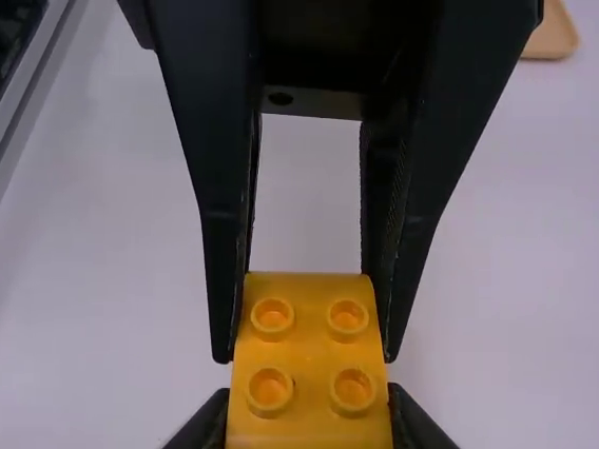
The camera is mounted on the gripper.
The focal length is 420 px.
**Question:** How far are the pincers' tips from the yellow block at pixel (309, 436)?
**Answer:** 1.7 cm

